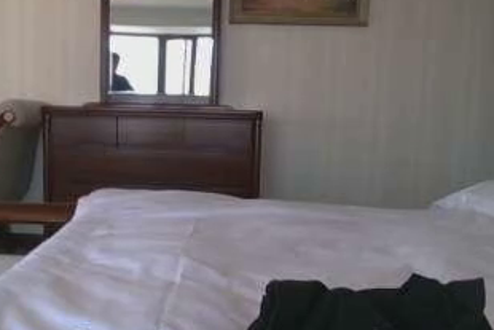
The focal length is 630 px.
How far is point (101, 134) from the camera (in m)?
3.24
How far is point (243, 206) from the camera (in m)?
1.55
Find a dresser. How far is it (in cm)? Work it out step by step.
Location: (99, 145)
Edge pixels: (45, 153), (260, 148)
Apparent span = sqrt((260 - 45)**2 + (153 - 148)**2) = 215 px
Actual span ~ 111.3 cm
Depth = focal length * actual span / apparent span = 630 * 111.3 / 215 = 326.1 cm
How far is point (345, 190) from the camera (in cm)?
370.9
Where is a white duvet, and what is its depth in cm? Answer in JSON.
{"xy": [158, 273], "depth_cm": 95.8}
